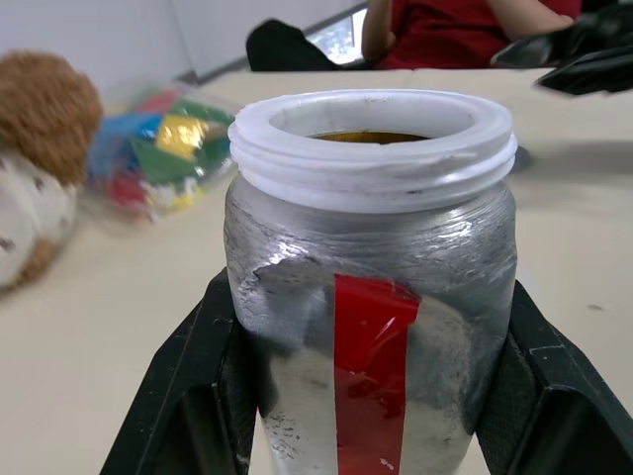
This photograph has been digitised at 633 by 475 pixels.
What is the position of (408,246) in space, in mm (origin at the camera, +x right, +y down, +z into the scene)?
(13, 1, 54)

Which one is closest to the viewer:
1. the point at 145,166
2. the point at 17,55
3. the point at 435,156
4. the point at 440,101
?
the point at 435,156

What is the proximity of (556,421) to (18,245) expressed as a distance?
0.292 m

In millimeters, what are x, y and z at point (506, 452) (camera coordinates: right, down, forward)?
(32, 36, 64)

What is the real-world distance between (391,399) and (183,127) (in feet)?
1.105

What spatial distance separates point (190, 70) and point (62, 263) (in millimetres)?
589

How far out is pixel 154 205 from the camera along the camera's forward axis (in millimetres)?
324

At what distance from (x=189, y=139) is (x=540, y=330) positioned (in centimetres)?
33.4

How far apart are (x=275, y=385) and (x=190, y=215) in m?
0.292

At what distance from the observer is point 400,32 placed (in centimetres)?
93.7

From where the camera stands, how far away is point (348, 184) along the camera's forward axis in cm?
5.1

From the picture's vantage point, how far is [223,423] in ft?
0.198

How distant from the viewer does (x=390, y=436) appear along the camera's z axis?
2.59 inches

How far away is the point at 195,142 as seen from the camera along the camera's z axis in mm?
346

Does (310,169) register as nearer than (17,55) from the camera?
Yes

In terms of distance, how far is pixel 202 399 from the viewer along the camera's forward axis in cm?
5.7

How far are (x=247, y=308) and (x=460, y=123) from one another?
0.049 meters

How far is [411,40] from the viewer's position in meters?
0.884

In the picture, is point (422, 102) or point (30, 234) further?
point (30, 234)

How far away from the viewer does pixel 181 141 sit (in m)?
0.343

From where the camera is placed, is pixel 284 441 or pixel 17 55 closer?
pixel 284 441

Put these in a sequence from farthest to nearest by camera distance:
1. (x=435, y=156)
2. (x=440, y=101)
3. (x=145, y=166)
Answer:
(x=145, y=166) > (x=440, y=101) > (x=435, y=156)

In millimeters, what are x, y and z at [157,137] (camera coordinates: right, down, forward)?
(-138, -88, 340)
